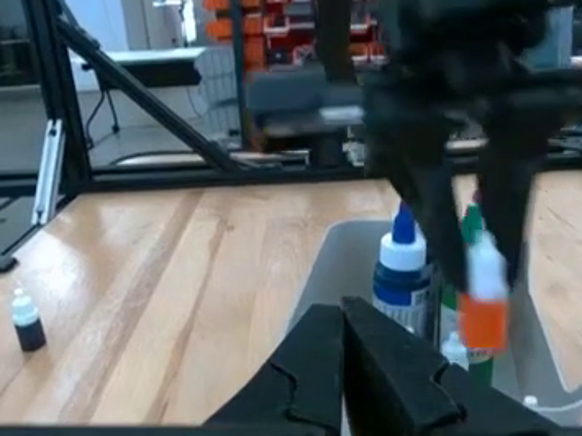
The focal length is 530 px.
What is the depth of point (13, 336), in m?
0.426
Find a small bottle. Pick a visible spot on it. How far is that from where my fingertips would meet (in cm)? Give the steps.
Where the fingertips would meet: at (340, 315), depth ≈ 10.9 cm
Small bottle: at (25, 310), depth ≈ 40.0 cm
Ahead = object depth - fingertip depth = 40.0 - 10.9 = 29.1 cm
Right of the fingertips ≈ -20.9 cm
Down from the fingertips ≈ 4.6 cm
Distance = √(ahead² + right² + down²) = √(29.1² + (-20.9)² + 4.6²) = 36.1 cm
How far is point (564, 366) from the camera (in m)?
0.357
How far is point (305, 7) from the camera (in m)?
2.101
